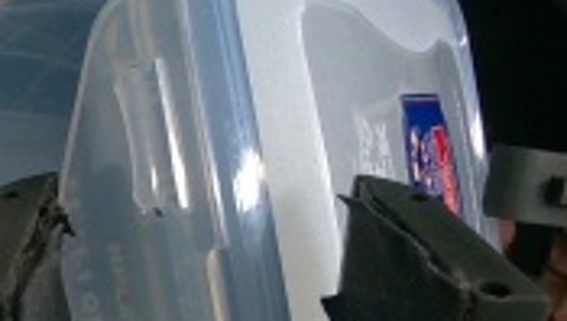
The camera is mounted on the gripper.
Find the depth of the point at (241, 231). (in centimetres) About 10.3 cm.
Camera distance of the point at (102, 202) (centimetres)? Approximately 11.7 cm.
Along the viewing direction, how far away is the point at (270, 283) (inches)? I'd say 4.2 in.
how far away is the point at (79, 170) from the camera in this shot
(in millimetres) Looks like 121 mm.
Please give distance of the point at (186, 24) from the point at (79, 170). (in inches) Close to 1.4 in.
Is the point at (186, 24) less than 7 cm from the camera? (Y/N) N
